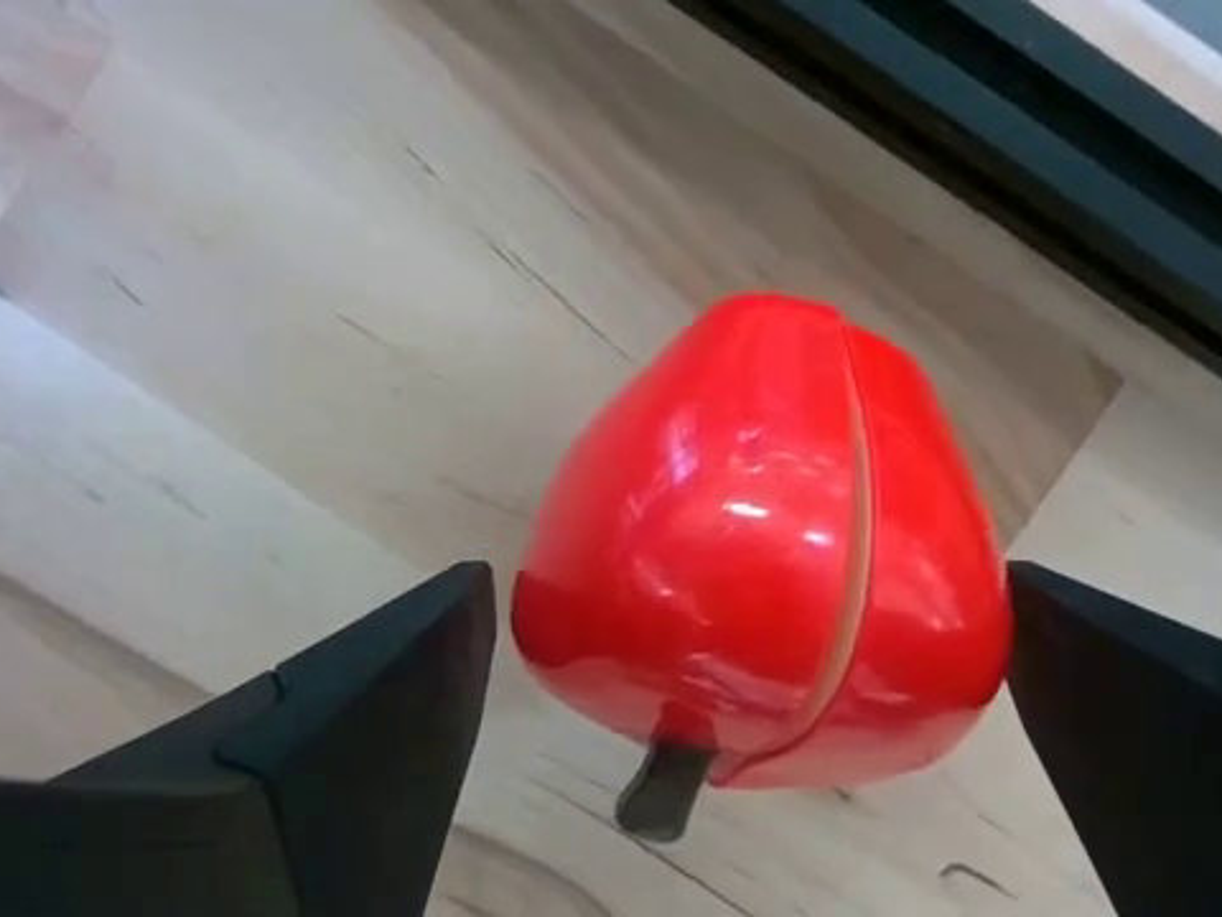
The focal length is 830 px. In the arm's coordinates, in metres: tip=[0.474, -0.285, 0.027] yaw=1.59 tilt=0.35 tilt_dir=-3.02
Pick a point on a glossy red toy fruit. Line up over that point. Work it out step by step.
Glossy red toy fruit: at (762, 612)
Where the gripper would land: (767, 595)
Error right in the picture ≈ -0.002 m
Error up in the picture ≈ 0.002 m
Picture right, in the arm's axes = (cos(yaw), sin(yaw)) = (cos(1.59), sin(1.59)) = (-0.019, 1.000)
Picture up, in the arm's axes = (-sin(yaw), cos(yaw)) = (-1.000, -0.019)
Move = error right · picture right + error up · picture up = -0.002 · (-0.019, 1.000) + 0.002 · (-1.000, -0.019) = (-0.002, -0.002) m
New position = tip + move = (0.474, -0.285) + (-0.002, -0.002) = (0.472, -0.287) m
Distance to move = √((-0.002)² + (-0.002)²) = 0.003 m
Lined up to begin with (within 0.02 m)? 0.003 < 0.02, so yes
